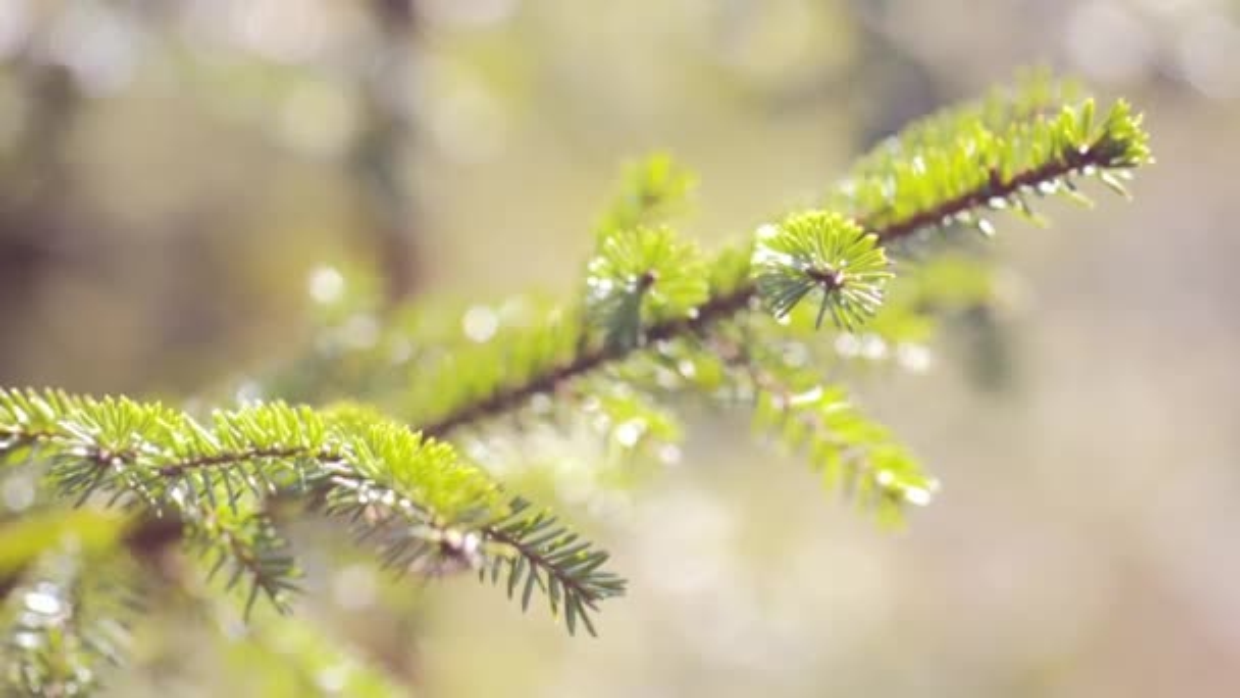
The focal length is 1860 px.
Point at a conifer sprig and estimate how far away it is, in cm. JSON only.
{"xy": [882, 209], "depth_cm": 44.6}
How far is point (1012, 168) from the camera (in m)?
0.42
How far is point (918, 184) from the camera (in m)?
0.43
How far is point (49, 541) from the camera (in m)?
0.52
